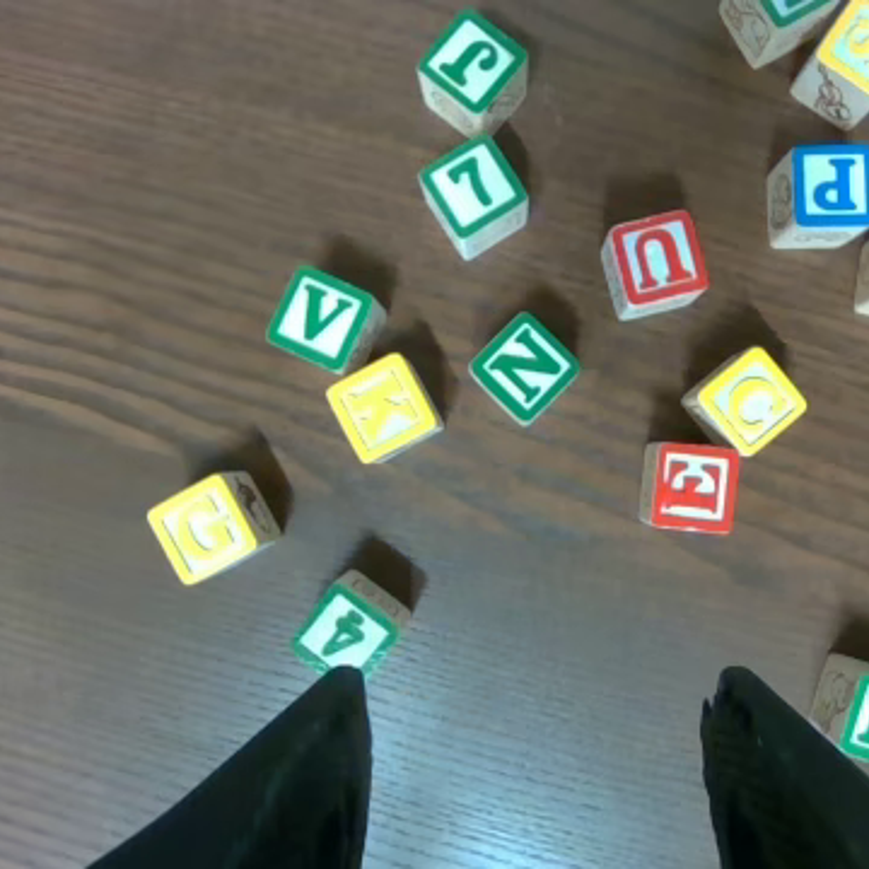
Approach-axis distance from fingertips to the red-edged block at (652,254), please. (Unit: millimetres) Number only.
Answer: 209
Approach-axis distance from fingertips to the wooden block at (213,522), please. (Unit: millimetres) Number only.
Answer: 162
Side of the red-edged block at (652,254) with respect to the end effector: left or right?
Answer: right
to reach the wooden block at (213,522) do the jaws go right?
Answer: No.
